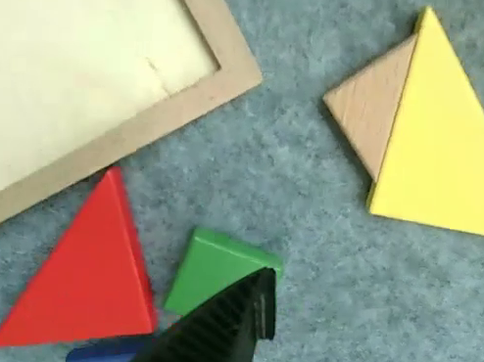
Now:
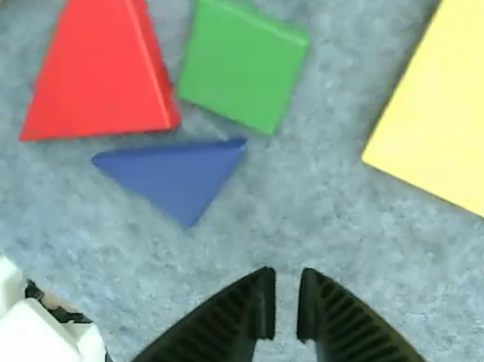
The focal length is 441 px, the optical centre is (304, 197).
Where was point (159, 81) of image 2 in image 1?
[146, 295]
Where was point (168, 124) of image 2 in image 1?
[150, 329]
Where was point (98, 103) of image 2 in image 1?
[83, 314]
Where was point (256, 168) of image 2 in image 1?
hidden
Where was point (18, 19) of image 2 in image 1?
[0, 238]
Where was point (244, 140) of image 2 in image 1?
hidden
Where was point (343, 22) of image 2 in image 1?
[307, 248]
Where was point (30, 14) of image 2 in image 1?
[15, 235]
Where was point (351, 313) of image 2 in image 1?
on the gripper
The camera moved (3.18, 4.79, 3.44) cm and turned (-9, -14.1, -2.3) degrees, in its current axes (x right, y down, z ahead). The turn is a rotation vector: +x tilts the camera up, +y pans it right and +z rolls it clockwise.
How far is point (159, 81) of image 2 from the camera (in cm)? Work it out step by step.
Match in image 1: (146, 295)
Lens distortion: small
Without the rotation = (146, 295) rotated by (9, 14.1, 2.3) degrees = (261, 217)
Disparity in y = 217 - 81 = 136 px
Pixels from centre = 217 - 197 = 20 px
Depth = (focal length * move down - pixels from centre * move ahead) / disparity = (441 * 4.79 - 20 * 3.44) / 136 = (2112.39 - 68.8) / 136 = 2043.59 / 136 = 15.0 cm
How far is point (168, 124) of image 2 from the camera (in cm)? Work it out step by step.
Match in image 1: (150, 329)
Lens distortion: small
Without the rotation = (150, 329) rotated by (9, 14.1, 2.3) degrees = (264, 248)
Disparity in y = 248 - 124 = 124 px
Pixels from centre = 248 - 197 = 51 px
Depth = (focal length * move down - pixels from centre * move ahead) / disparity = (441 * 4.79 - 51 * 3.44) / 124 = (2112.39 - 175.44) / 124 = 1936.95 / 124 = 15.6 cm
